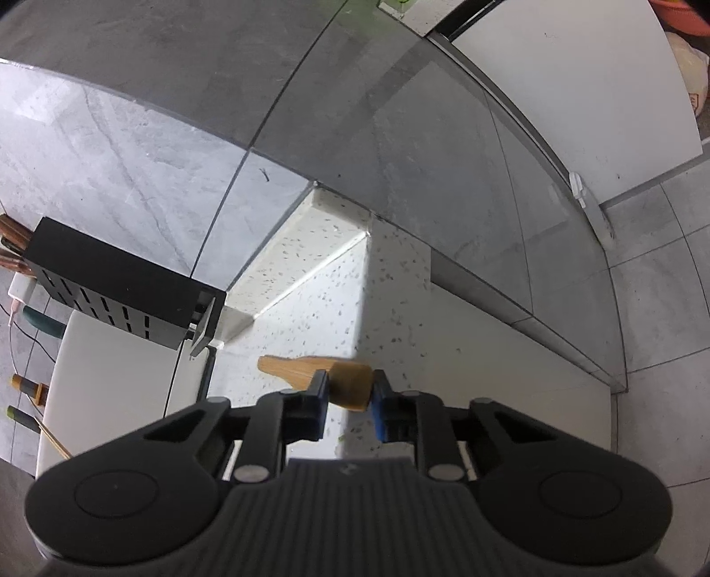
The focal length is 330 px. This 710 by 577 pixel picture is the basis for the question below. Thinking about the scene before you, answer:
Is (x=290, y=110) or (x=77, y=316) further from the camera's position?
(x=77, y=316)

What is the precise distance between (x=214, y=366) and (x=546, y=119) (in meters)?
0.84

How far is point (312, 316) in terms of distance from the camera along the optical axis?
239 mm

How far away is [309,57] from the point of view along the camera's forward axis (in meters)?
0.24

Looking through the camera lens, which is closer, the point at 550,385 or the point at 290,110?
the point at 290,110

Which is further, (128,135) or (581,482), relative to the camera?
(128,135)

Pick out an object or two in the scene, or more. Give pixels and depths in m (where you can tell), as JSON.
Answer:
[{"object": "tiled floor", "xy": [657, 266]}, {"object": "wooden utensil handle", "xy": [351, 384], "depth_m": 0.131}]

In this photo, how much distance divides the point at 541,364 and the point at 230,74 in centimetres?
44.3

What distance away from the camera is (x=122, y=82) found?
0.439 feet

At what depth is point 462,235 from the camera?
0.28m

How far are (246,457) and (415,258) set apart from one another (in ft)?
0.61

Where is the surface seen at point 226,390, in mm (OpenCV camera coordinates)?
(-163, 120, 402)

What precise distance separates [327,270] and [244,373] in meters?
0.18

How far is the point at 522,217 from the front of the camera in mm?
383

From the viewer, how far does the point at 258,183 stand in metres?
0.20

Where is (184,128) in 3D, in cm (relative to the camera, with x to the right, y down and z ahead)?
(-9.9, -10.1, 16.0)

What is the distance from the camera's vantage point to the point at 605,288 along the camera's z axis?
633 mm

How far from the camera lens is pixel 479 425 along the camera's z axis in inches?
3.07
